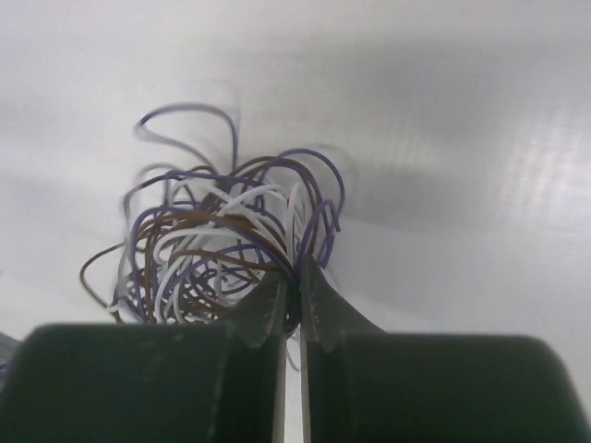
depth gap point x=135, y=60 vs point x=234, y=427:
164 mm
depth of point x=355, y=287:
178 mm
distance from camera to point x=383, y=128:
160 mm
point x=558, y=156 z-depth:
138 mm
